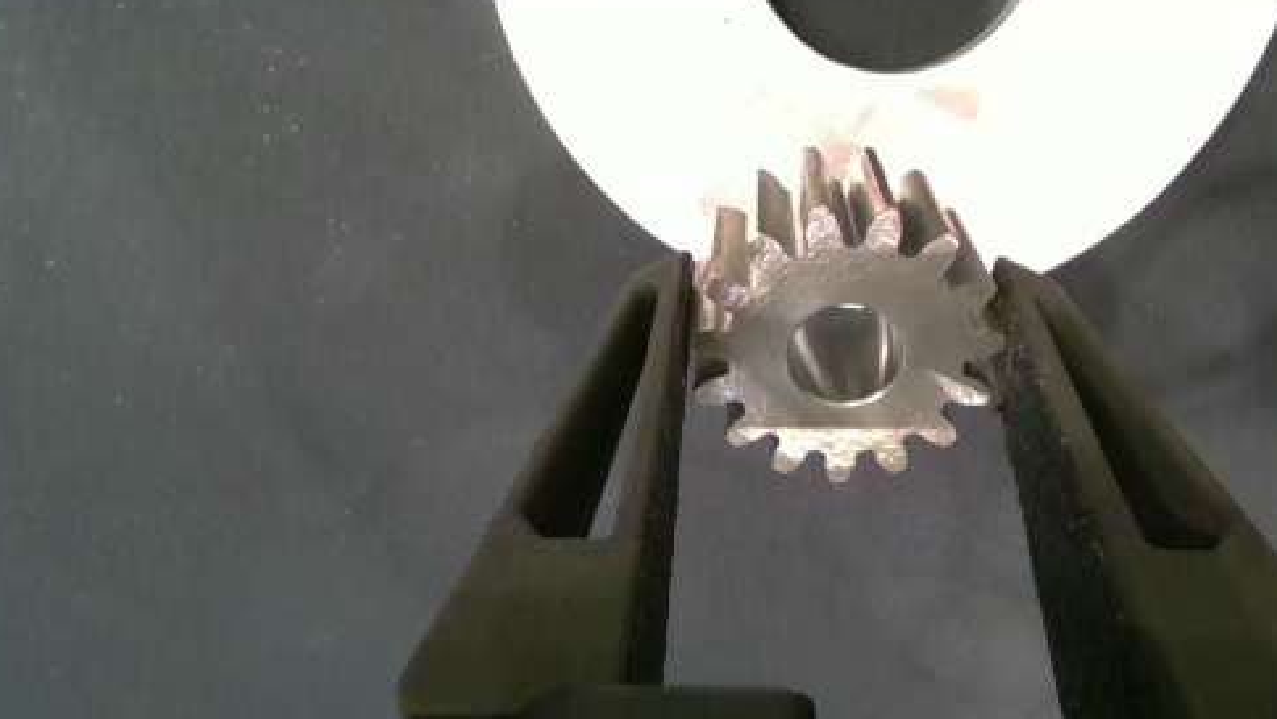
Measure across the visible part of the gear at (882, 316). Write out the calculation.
Real size: about 3.7 cm
Endpoints: (699, 316), (983, 316)
Apparent size = 983 - 699 = 284 px
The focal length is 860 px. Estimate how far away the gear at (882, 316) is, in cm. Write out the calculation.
Depth = focal length * real size / apparent size = 860 * 3.7 / 284 = 11.2 cm
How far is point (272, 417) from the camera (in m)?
0.180
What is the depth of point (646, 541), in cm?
7.8
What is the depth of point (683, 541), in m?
0.195
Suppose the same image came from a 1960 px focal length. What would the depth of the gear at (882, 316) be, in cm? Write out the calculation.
Depth = focal length * real size / apparent size = 1960 * 3.7 / 284 = 25.5 cm
